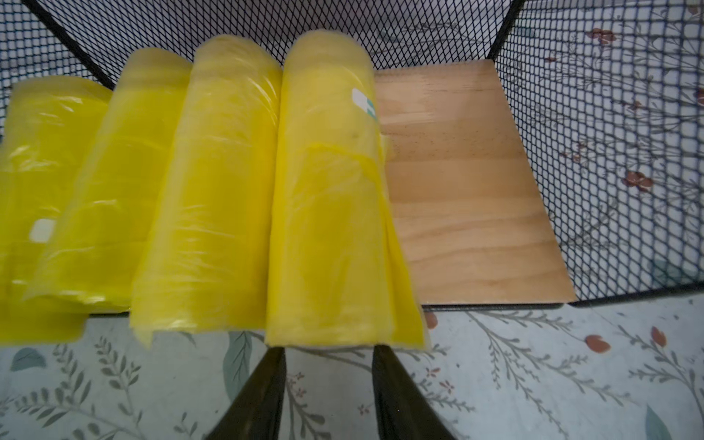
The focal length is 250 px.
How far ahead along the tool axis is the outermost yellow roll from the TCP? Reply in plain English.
The forward offset of the outermost yellow roll from the gripper's fingertips along the gripper's pointing direction is 18 millimetres.
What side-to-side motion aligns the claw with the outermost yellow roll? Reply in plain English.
The left-right offset of the outermost yellow roll with respect to the end effector is 3 millimetres to the left.
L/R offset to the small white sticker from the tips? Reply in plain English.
The off-center distance of the small white sticker from the gripper centerline is 12 millimetres to the right.
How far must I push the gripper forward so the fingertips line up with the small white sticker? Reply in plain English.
The forward distance from the fingertips along the gripper's axis to the small white sticker is 53 millimetres.
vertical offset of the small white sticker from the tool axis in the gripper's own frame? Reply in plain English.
To line the gripper up with the small white sticker in its own frame, it must move 82 millimetres up.
